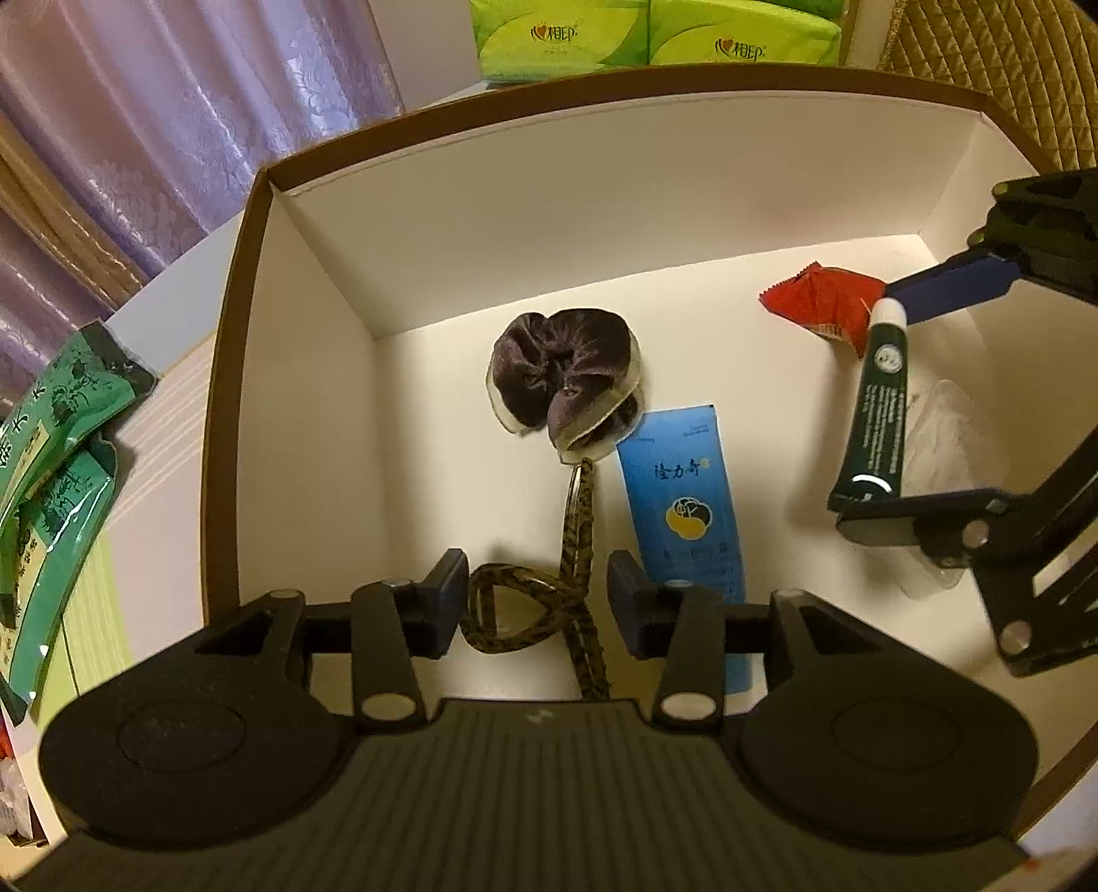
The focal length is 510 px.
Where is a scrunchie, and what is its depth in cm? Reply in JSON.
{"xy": [566, 370], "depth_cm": 18.3}
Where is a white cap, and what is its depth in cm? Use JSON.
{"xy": [890, 311], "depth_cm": 14.3}
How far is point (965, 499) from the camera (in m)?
0.089
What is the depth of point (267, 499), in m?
0.118
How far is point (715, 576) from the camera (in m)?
0.171
